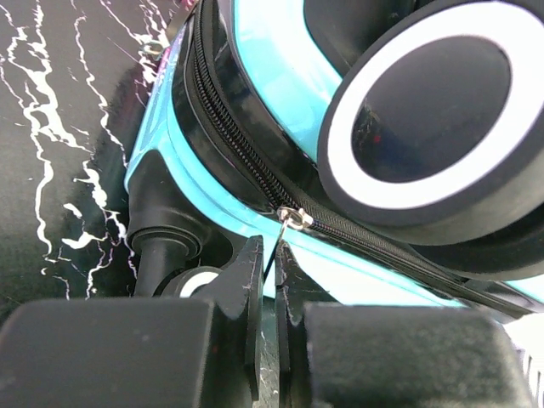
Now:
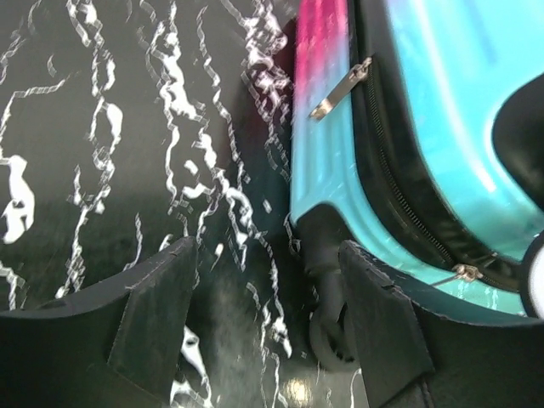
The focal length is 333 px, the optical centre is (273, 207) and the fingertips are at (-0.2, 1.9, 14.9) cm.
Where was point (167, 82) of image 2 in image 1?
[33, 103]
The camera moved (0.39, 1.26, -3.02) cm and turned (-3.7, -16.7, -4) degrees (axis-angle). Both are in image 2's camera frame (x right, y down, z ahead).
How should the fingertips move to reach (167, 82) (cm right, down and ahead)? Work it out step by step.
Match in image 1: (33, 103)
Lens distortion: small
Without the rotation = (33, 103) rotated by (3.7, 16.7, 4) degrees = (162, 84)
Parallax in x = 162 − 167 = -5 px, too small to triangulate
Depth by eye ≈ 27.7 cm
Right of the camera = (x − centre x) × depth ÷ focal length = (167 − 273) × 27.7 ÷ 333 = -8.8 cm
Down from the camera = (y − centre y) × depth ÷ focal length = (82 − 207) × 27.7 ÷ 333 = -10.4 cm
From the fingertips = (right, down, depth) − fingertips = (-8.8, -10.4, 27.7) − (-0.2, 1.9, 14.9) = (-8.6, -12.3, 12.8) cm
Between the fingers? no
